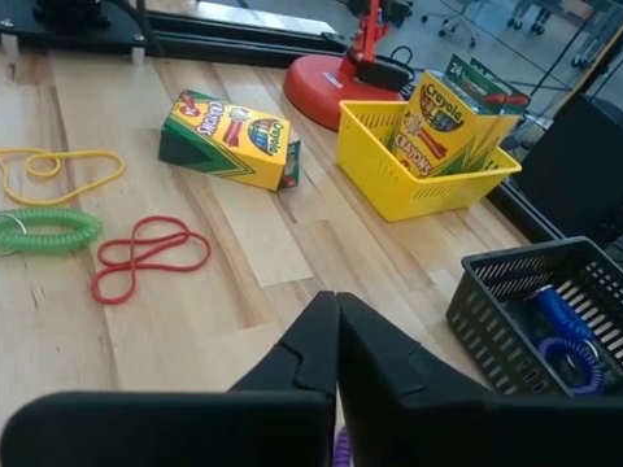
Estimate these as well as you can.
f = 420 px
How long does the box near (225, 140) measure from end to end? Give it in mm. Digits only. 114
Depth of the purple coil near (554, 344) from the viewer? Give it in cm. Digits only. 30.4
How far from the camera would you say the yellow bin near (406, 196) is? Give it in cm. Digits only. 33.7
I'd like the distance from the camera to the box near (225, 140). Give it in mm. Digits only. 327
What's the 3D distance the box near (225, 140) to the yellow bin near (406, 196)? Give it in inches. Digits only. 5.9
